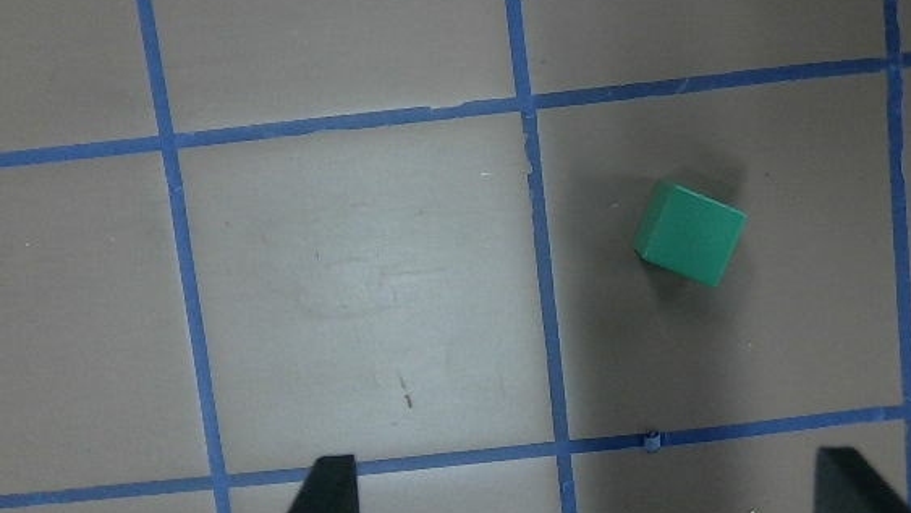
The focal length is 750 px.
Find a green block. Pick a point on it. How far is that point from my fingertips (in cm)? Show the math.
Where the fingertips would meet: pixel (580, 468), depth: about 16.0 cm
Green block: pixel (688, 232), depth: about 44.8 cm
Ahead = object depth - fingertip depth = 44.8 - 16.0 = 28.8 cm
Right of the fingertips: about 8.7 cm
Down from the fingertips: about -3.8 cm
Distance = sqrt(ahead^2 + right^2 + down^2) = sqrt(28.8^2 + 8.7^2 + (-3.8)^2) = 30.3 cm
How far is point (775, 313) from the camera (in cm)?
50.6
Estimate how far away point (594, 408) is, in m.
0.514
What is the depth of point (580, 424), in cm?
51.5
